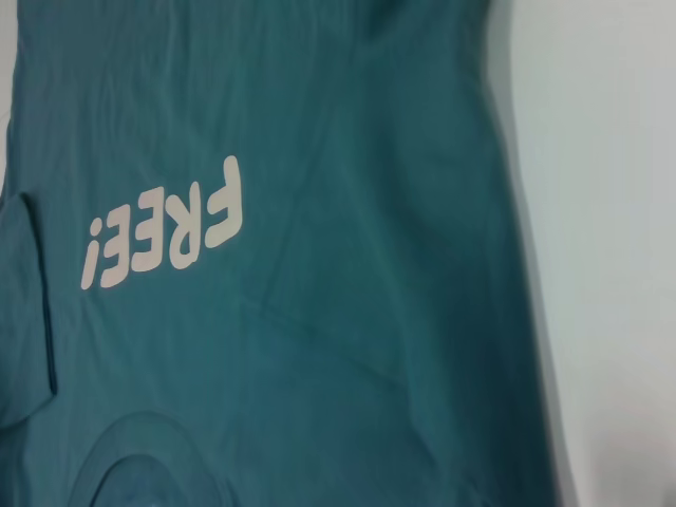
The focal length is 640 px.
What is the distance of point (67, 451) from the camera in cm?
42.9

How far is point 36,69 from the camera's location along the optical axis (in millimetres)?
584

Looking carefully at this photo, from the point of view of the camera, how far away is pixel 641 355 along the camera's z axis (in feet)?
0.65

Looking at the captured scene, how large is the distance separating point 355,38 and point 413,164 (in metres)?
0.08

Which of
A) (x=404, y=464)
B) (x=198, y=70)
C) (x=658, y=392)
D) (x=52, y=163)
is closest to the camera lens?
(x=658, y=392)

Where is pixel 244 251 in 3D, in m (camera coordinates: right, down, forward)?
(-0.053, -0.002, 0.337)

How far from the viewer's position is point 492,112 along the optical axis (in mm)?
248

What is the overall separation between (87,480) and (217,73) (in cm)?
26.5

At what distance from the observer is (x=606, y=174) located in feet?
0.70

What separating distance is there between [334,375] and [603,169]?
0.14 meters

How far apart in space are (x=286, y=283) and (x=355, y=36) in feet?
0.40

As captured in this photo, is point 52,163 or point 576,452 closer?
point 576,452

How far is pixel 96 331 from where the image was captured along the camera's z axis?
0.43 meters

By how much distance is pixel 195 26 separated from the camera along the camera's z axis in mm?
408

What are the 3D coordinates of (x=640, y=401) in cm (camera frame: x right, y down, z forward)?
(9.0, 4.4, 19.7)

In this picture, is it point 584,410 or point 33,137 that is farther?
point 33,137

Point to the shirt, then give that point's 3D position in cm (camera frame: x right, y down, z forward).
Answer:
[317,370], at (-1.2, 5.1, 28.7)

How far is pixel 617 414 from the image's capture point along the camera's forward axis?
20.1 cm
